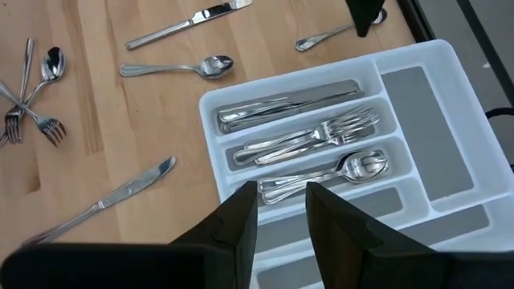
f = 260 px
The fingertips would come level with the tray near <450, 73> after a forward move of 0.314 meters.
In its own frame, the gripper should go toward the tray near <450, 73> by 0.283 meters right and 0.021 meters up.
